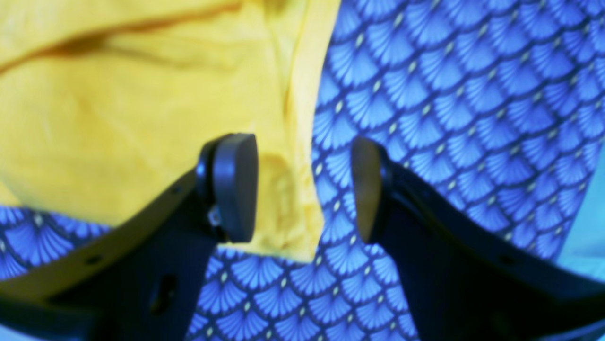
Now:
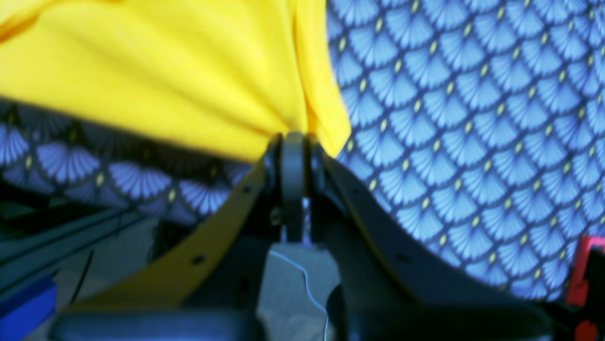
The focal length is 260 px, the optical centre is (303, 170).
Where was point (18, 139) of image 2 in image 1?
out of view
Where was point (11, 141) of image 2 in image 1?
out of view
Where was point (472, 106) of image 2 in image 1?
[366, 331]
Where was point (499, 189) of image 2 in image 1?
out of view
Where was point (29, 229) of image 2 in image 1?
out of view
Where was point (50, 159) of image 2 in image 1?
out of view
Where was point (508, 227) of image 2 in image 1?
out of view
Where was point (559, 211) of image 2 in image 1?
out of view
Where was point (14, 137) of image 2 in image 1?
out of view
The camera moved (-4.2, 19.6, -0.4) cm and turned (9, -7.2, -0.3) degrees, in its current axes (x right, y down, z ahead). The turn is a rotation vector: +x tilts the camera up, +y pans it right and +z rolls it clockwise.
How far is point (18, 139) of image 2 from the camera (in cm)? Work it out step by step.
Match in image 1: out of view, so can't triangulate
Depth by eye ≈ 14.1 cm
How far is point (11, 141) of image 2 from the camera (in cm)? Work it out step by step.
Match in image 1: out of view, so can't triangulate
Depth by eye ≈ 14.1 cm
